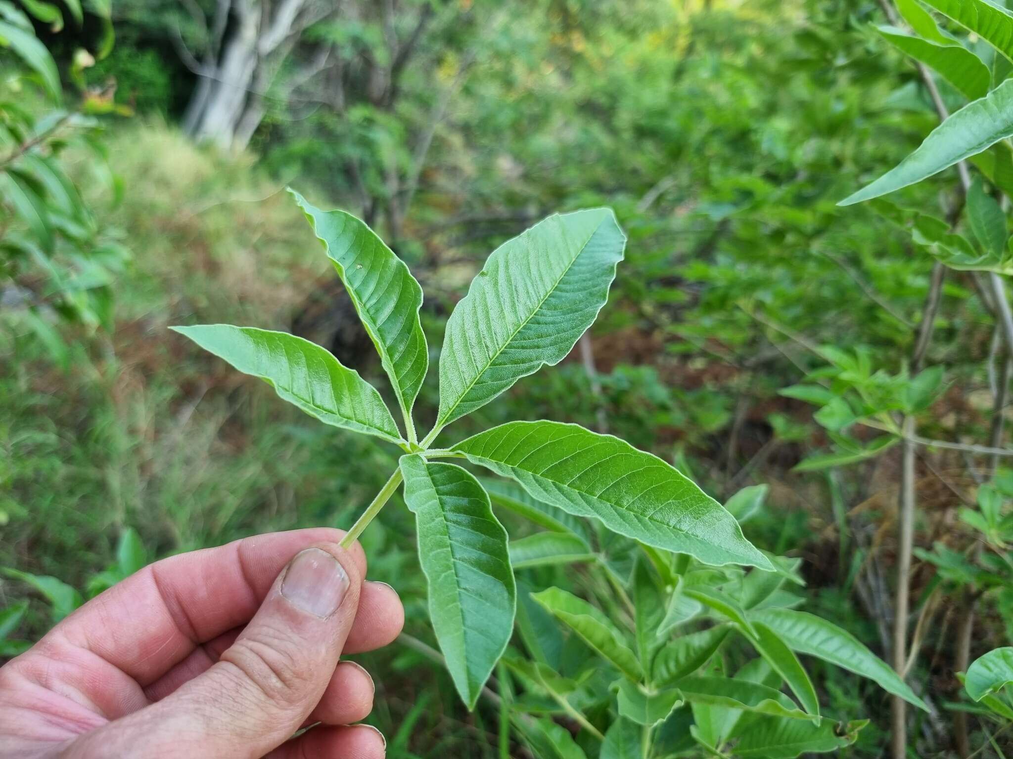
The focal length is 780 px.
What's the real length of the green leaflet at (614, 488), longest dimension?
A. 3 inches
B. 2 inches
A. 3 inches
